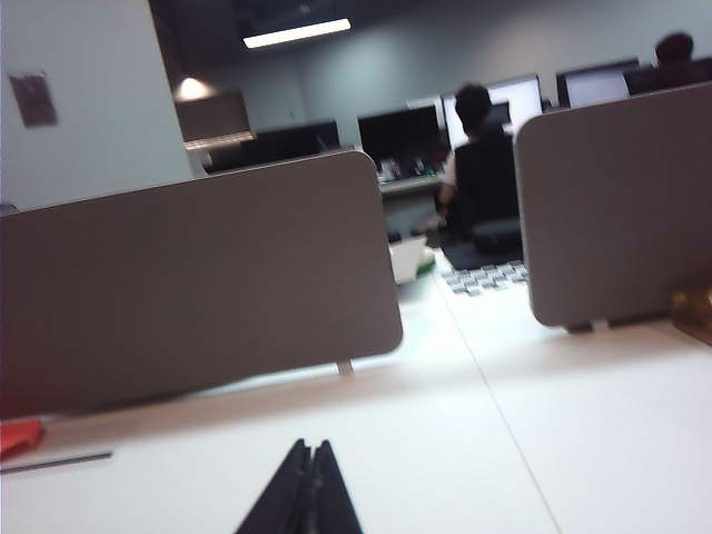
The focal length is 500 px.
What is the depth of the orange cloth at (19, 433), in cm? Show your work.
Physical span ≈ 4.6 cm
Edge pixels: (18, 422), (22, 452)
Span in the image = sqrt((22 - 18)^2 + (452 - 422)^2) = 30 px
Depth = focal length * physical span / span in the image = 500 * 4.6 / 30 = 76.7 cm
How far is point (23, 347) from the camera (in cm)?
78.1
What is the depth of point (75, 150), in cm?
217.8
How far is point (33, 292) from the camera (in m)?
0.755
